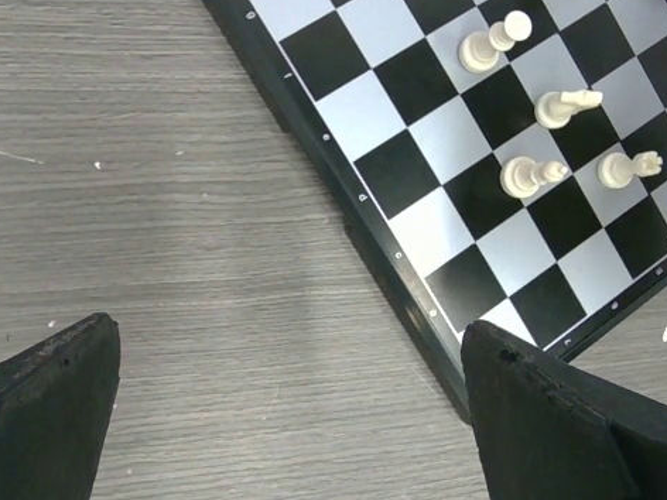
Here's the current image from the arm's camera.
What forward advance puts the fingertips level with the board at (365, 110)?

Estimated 0.148m.

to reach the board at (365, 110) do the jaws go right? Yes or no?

yes

